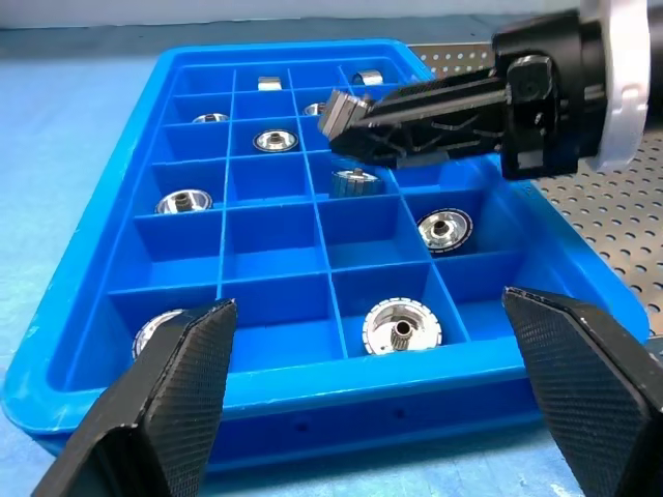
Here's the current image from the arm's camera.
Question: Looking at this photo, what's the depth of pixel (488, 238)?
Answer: The camera is 0.237 meters from pixel (488, 238).

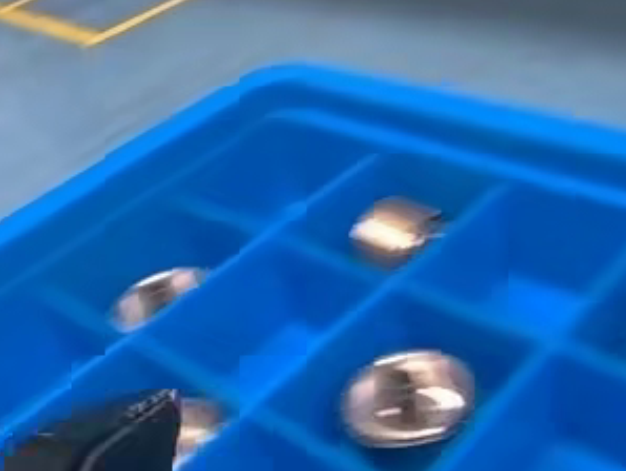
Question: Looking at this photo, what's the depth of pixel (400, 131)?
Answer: The camera is 0.293 meters from pixel (400, 131).

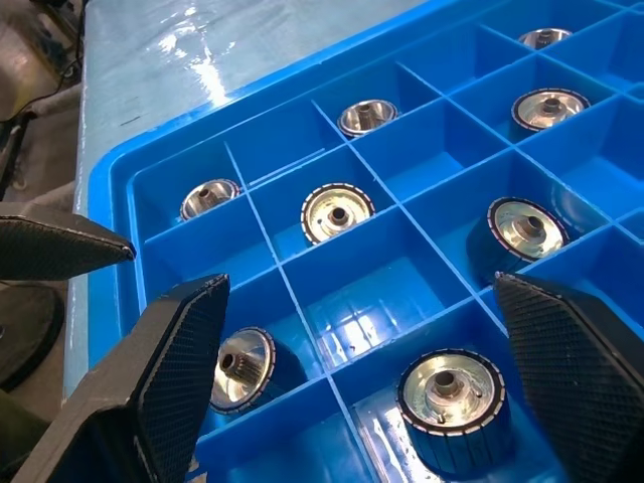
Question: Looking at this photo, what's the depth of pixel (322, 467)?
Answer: The camera is 0.142 meters from pixel (322, 467).

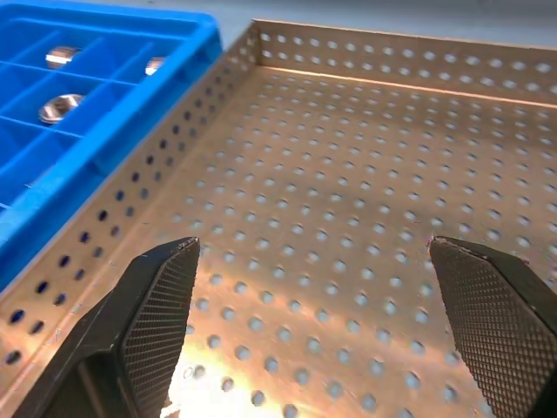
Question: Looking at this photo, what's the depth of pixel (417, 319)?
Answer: The camera is 0.186 meters from pixel (417, 319).

